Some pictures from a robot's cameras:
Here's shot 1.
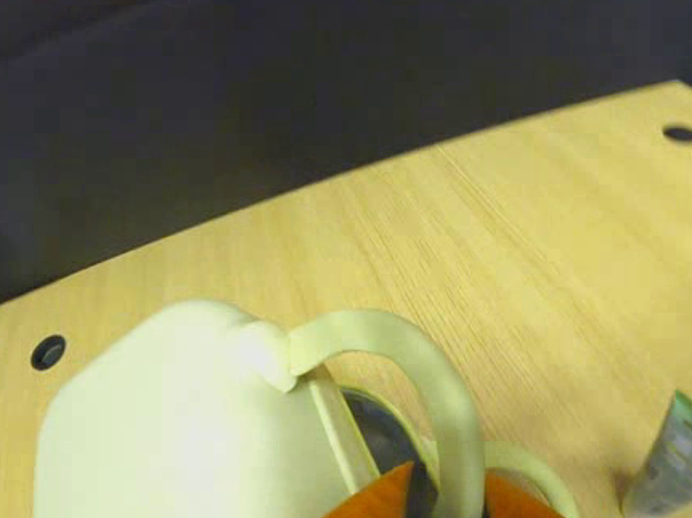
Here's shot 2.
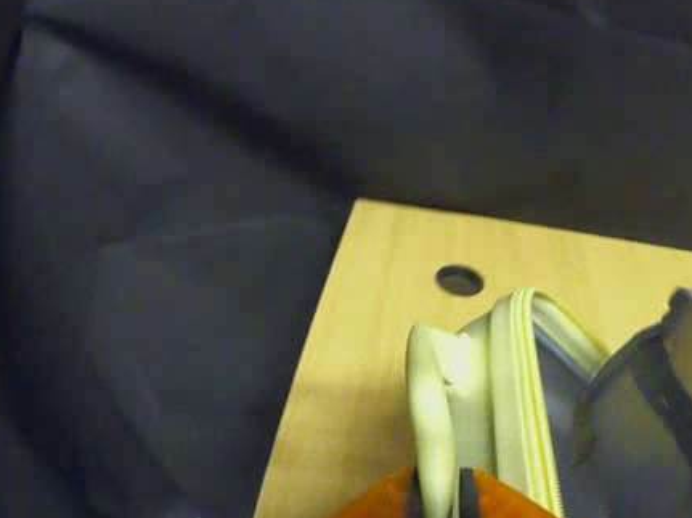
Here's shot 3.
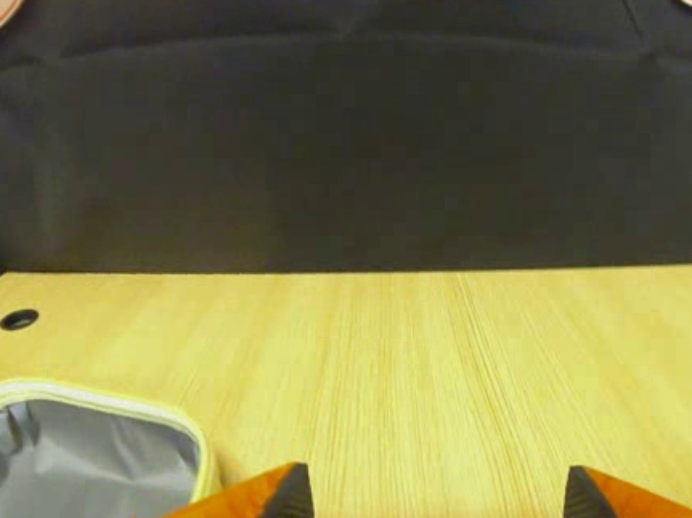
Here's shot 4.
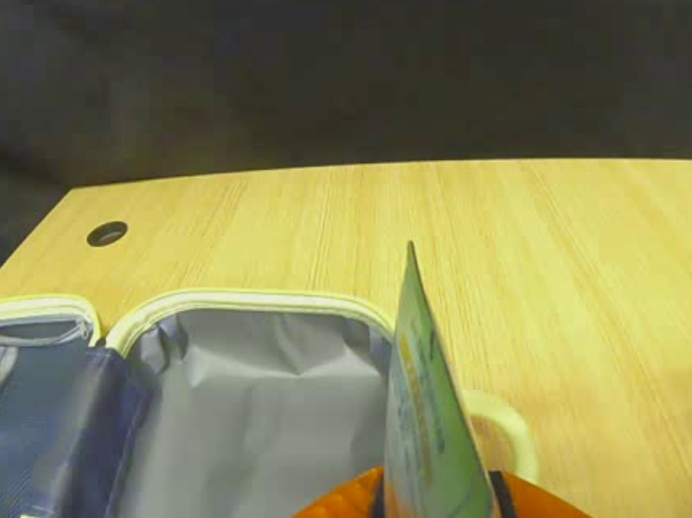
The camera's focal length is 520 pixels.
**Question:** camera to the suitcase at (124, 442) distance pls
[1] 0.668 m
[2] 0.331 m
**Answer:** [2]

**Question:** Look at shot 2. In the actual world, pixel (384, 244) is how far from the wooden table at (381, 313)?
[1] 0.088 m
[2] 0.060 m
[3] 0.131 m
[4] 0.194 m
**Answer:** [3]

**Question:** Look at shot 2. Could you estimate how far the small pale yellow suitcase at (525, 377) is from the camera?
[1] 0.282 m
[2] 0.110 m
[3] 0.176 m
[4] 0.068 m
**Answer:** [3]

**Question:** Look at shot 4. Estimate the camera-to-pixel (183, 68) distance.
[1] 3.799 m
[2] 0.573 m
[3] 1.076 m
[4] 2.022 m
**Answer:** [2]

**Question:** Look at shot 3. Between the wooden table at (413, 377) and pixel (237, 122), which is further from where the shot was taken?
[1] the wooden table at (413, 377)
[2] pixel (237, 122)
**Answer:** [2]

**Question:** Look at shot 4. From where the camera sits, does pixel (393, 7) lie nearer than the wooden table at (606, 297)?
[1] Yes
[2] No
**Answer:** [2]

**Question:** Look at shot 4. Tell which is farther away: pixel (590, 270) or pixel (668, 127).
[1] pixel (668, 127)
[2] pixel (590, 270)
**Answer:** [1]

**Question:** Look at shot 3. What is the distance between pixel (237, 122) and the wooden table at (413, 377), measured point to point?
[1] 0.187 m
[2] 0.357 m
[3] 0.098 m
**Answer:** [2]

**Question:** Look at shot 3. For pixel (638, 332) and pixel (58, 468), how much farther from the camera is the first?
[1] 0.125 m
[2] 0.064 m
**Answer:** [1]

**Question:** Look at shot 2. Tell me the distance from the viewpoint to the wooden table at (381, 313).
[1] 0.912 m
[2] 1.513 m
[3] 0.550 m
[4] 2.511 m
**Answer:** [3]

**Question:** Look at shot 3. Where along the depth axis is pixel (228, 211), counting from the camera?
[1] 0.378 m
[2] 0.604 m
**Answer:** [2]

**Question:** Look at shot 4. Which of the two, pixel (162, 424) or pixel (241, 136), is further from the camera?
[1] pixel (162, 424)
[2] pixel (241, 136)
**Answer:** [2]

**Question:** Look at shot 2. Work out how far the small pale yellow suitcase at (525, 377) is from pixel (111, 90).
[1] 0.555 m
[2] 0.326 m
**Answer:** [1]

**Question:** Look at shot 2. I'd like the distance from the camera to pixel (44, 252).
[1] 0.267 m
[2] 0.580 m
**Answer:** [2]

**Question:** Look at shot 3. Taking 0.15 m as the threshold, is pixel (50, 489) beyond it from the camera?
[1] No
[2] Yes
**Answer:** [2]

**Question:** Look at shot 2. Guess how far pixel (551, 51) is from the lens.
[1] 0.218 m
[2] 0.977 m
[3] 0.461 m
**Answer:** [3]

